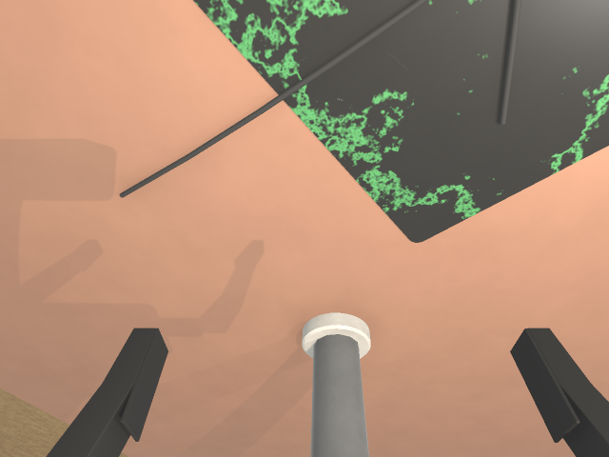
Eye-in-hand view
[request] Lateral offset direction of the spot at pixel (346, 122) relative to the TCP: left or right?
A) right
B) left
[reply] A
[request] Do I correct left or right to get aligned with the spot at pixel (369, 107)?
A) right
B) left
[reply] A
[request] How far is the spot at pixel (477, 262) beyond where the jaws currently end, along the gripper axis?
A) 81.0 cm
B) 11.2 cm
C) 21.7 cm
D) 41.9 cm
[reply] C
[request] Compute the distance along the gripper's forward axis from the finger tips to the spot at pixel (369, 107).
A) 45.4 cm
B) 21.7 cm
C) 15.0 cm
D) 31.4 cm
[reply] B
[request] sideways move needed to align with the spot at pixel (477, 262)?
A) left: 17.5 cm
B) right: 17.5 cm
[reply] B
